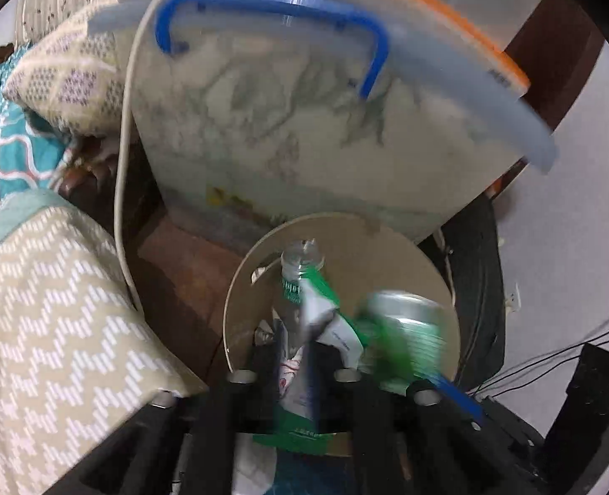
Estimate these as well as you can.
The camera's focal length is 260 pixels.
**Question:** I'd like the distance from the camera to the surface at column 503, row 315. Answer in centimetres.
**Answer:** 50.9

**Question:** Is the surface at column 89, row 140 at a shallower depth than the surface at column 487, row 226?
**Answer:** yes

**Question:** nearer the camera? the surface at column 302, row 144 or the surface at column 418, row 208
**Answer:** surface at column 302, row 144

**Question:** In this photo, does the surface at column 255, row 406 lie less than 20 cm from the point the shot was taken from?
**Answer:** yes

